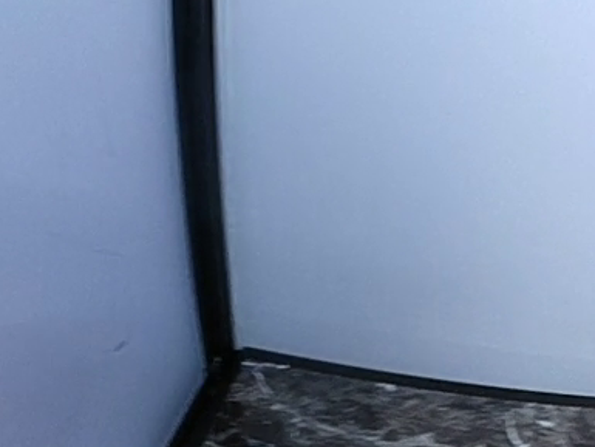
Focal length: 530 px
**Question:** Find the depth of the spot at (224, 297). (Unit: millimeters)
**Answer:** 557 mm

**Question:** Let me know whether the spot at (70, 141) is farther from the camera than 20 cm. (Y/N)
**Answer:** Y

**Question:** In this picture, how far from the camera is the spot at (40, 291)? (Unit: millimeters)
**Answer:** 311 mm

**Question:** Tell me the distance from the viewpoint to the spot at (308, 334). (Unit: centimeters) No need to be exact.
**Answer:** 56 cm

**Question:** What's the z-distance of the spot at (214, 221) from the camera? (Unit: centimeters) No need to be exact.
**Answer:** 51 cm

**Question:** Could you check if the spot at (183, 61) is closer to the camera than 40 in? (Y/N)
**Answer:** Y

